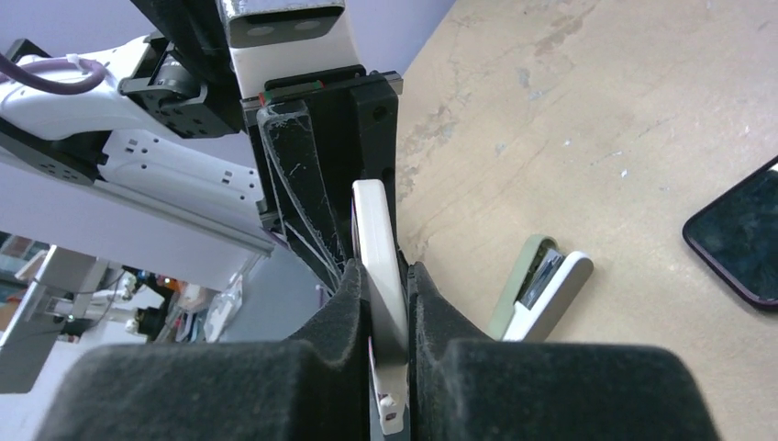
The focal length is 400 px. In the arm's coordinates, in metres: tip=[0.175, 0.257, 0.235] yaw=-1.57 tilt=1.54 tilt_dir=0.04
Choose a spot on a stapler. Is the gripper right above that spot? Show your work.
Stapler: pixel (550, 275)
Spot straight below the gripper: (646, 376)
Error right in the image: about -0.035 m
Error up in the image: about 0.082 m
Image right, in the arm's axes = (cos(yaw), sin(yaw)) = (cos(-1.57), sin(-1.57)) = (0.001, -1.000)
Image up, in the arm's axes = (-sin(yaw), cos(yaw)) = (1.000, 0.001)
Move = error right * image right + error up * image up = -0.035 * (0.001, -1.000) + 0.082 * (1.000, 0.001) = (0.082, 0.035) m
Target = tip + move = (0.175, 0.257) + (0.082, 0.035) = (0.257, 0.292) m
Distance to move = sqrt(0.082^2 + 0.035^2) = 0.089 m
Lined up (within 0.02 m)? 0.089 >= 0.02, so no
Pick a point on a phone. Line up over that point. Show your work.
Phone: pixel (730, 231)
Spot straight below the gripper: (646, 376)
Error right in the image: about 0.082 m
Error up in the image: about 0.070 m
Image right, in the arm's axes = (cos(yaw), sin(yaw)) = (cos(-1.57), sin(-1.57)) = (0.001, -1.000)
Image up, in the arm's axes = (-sin(yaw), cos(yaw)) = (1.000, 0.001)
Move = error right * image right + error up * image up = 0.082 * (0.001, -1.000) + 0.070 * (1.000, 0.001) = (0.070, -0.082) m
Target = tip + move = (0.175, 0.257) + (0.070, -0.082) = (0.245, 0.175) m
Distance to move = sqrt(0.070^2 + (-0.082)^2) = 0.108 m
Lined up to begin with (within 0.02 m)? 0.108 >= 0.02, so no
